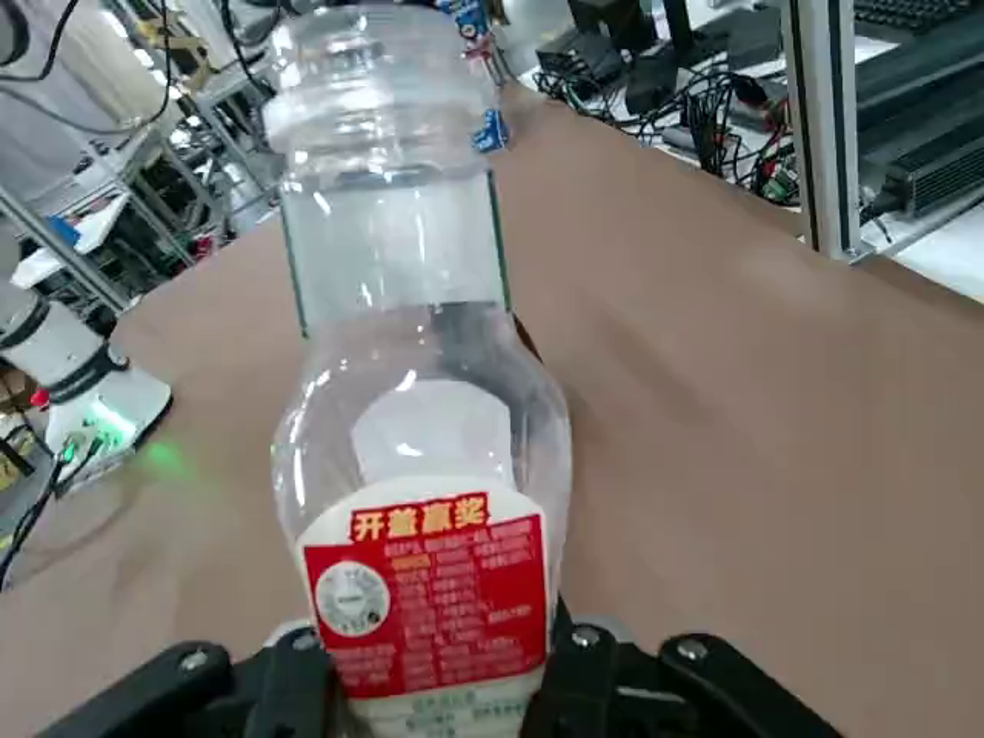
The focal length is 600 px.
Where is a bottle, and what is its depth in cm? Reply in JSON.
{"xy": [422, 445], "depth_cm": 10.2}
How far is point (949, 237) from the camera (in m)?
0.587
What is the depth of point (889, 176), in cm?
62.1
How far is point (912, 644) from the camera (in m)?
0.374
